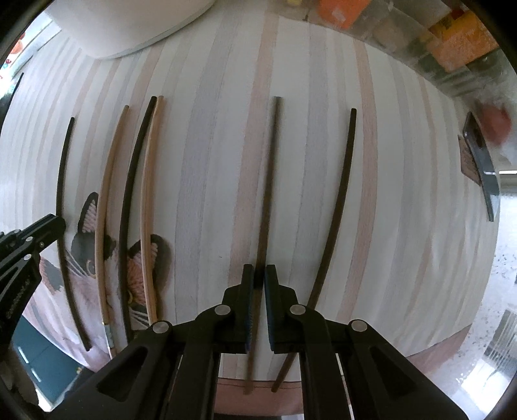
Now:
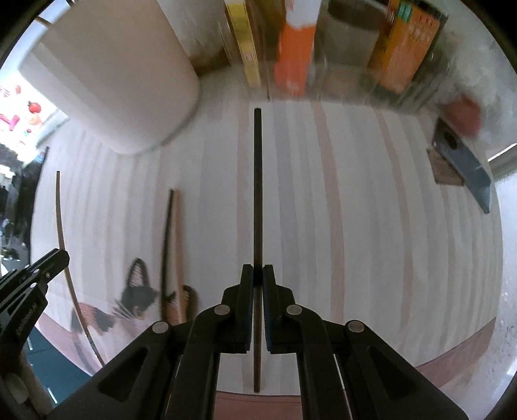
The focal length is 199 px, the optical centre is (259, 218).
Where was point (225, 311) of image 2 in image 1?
on the gripper
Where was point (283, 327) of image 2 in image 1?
on the gripper
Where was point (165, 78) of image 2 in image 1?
out of view
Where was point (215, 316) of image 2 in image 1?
on the gripper
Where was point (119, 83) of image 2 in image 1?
out of view
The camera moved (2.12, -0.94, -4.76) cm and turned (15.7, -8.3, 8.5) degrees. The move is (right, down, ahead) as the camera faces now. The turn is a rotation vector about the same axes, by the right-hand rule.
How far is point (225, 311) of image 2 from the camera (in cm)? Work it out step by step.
Same point in image 1: it moves with the camera, so can't triangulate
Depth ≈ 7.3 cm
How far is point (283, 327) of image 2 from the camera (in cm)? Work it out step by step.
Same point in image 1: it moves with the camera, so can't triangulate
Depth ≈ 6.9 cm
